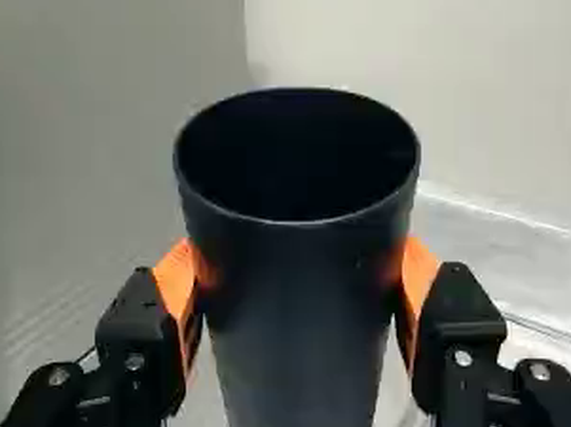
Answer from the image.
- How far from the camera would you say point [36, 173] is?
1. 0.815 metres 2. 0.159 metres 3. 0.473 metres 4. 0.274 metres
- 4. 0.274 metres
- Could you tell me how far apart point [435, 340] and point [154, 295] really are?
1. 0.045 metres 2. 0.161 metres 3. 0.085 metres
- 3. 0.085 metres
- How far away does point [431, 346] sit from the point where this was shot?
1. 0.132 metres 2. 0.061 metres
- 1. 0.132 metres
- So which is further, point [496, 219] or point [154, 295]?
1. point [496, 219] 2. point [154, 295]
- 1. point [496, 219]
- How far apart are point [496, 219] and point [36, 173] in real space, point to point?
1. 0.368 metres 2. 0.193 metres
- 1. 0.368 metres
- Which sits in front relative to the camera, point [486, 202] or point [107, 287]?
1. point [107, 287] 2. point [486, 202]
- 1. point [107, 287]
